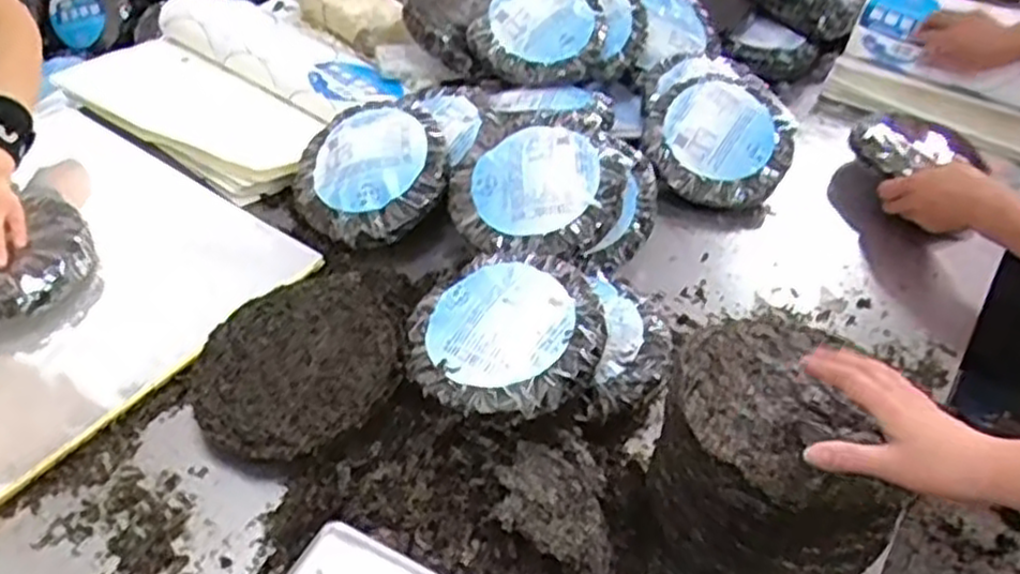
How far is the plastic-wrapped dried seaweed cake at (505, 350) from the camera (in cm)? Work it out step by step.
Edge pixels: (406, 338), (606, 338)
Real size ≈ 20.6 cm
Size in the image = 606 - 406 = 200 px
Focal length ≈ 790 px
Depth = focal length * real size / size in the image = 790 * 20.6 / 200 = 81.4 cm
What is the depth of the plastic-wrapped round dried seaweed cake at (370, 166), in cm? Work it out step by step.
Edge pixels: (292, 183), (448, 183)
Real size ≈ 19.0 cm
Size in the image = 448 - 292 = 156 px
Depth = focal length * real size / size in the image = 790 * 19.0 / 156 = 96.2 cm
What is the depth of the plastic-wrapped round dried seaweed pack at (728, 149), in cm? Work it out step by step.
Edge pixels: (640, 139), (795, 139)
Real size ≈ 21.6 cm
Size in the image = 795 - 640 = 155 px
Depth = focal length * real size / size in the image = 790 * 21.6 / 155 = 110.1 cm
